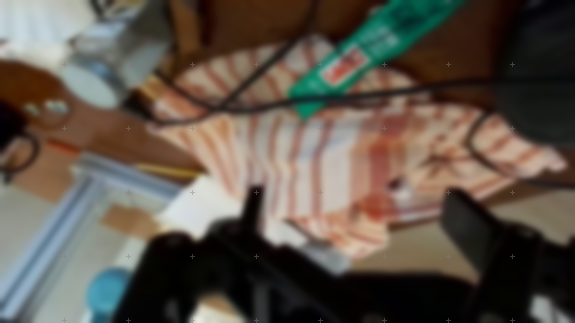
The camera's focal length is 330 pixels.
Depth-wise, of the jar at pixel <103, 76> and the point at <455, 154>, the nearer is the jar at pixel <103, 76>.
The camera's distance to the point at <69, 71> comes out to 230 millimetres.
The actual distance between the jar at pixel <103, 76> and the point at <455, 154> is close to 329 millimetres.
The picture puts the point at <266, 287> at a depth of 94 millimetres.
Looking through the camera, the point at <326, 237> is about 509 millimetres away.
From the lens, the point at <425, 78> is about 295 millimetres away.
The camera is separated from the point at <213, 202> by 546 millimetres.
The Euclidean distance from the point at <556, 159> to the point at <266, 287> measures 347 millimetres.
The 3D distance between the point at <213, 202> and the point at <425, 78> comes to 381 millimetres.
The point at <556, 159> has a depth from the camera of 316 millimetres.
